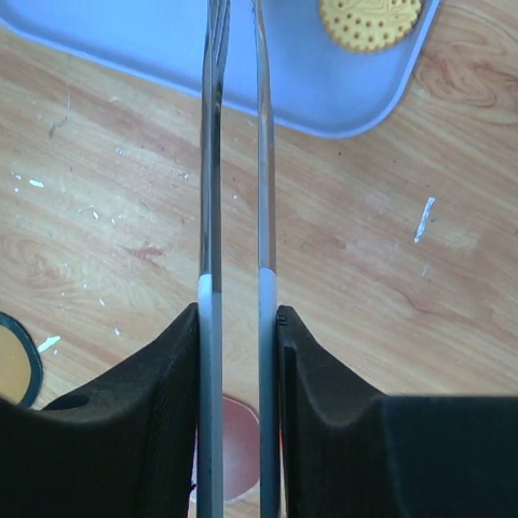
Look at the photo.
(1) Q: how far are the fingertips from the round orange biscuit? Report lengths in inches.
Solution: Roughly 6.1 inches.
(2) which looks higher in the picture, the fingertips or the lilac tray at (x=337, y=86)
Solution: The lilac tray at (x=337, y=86).
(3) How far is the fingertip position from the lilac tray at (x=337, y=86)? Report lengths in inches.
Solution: Roughly 5.6 inches.
